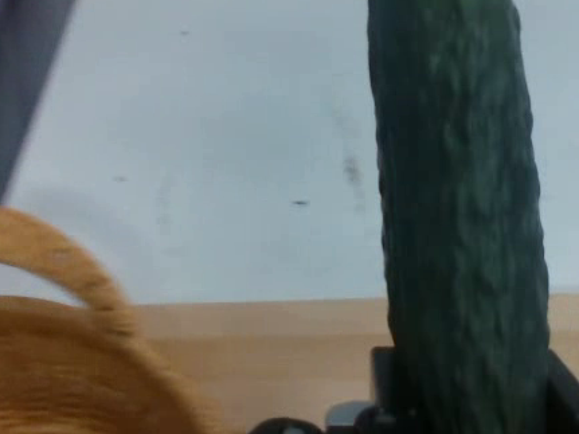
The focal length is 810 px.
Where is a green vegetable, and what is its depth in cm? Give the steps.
Pixel: (458, 175)
Edge pixels: (384, 225), (538, 213)
Size in pixels = √((538 − 384)² + (225 − 213)²) = 154 px
Physical size ≈ 2.8 cm
Distance = focal length × physical size ÷ size in pixels = 810 × 2.8 ÷ 154 = 14.7 cm
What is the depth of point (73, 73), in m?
0.51
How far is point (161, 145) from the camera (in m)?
0.48
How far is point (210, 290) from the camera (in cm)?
43.3
